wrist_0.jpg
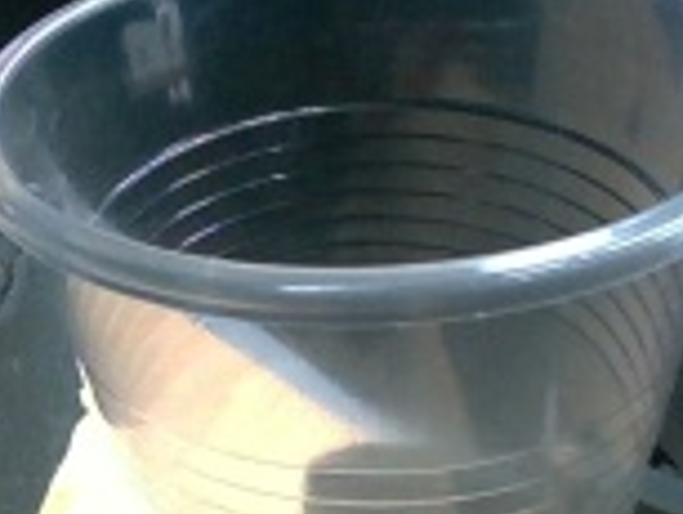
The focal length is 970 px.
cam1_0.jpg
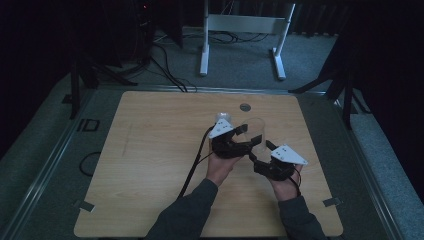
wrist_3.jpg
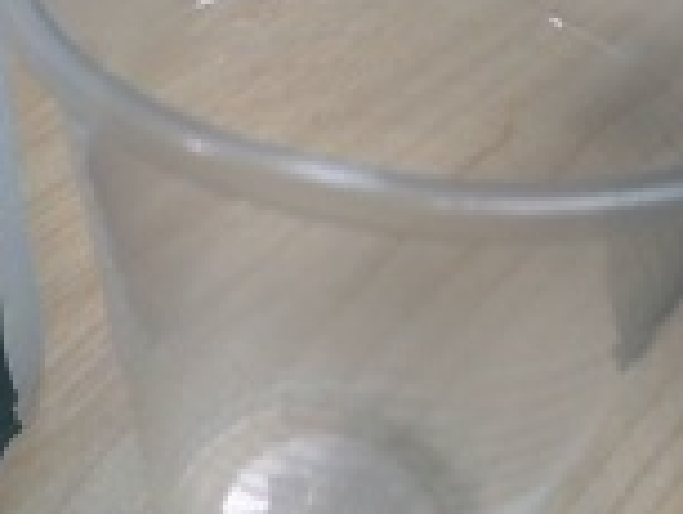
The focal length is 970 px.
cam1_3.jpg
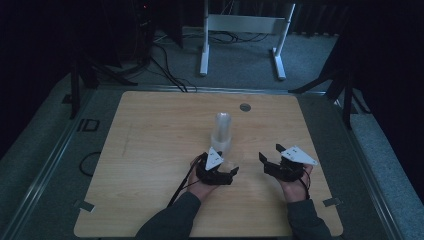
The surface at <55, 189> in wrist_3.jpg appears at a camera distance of 19.5 centimetres.
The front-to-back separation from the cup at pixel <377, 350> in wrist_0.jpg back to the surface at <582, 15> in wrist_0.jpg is 4.1 centimetres.
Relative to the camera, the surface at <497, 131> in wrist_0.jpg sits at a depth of 12.5 centimetres.
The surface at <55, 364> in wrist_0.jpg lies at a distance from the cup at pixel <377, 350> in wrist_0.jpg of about 4.1 centimetres.
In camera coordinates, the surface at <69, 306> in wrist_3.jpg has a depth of 17.2 centimetres.
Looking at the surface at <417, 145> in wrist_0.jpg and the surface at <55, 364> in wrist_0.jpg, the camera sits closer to the surface at <55, 364> in wrist_0.jpg.
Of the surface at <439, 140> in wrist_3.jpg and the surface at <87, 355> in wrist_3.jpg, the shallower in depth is the surface at <87, 355> in wrist_3.jpg.
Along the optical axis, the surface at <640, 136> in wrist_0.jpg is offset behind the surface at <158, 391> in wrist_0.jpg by 2.8 centimetres.
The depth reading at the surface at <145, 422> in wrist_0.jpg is 8.0 centimetres.
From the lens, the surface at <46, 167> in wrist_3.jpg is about 19.9 centimetres away.
